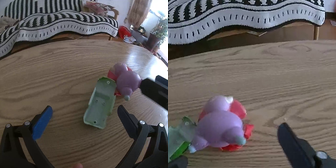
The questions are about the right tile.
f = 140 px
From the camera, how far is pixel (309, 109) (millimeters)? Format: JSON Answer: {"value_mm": 207}
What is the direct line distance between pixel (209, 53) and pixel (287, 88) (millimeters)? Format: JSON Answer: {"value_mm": 205}
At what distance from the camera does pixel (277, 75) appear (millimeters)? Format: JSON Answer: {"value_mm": 263}
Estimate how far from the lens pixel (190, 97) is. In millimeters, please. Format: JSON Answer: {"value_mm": 236}
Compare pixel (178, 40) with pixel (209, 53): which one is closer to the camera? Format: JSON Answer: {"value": "pixel (209, 53)"}
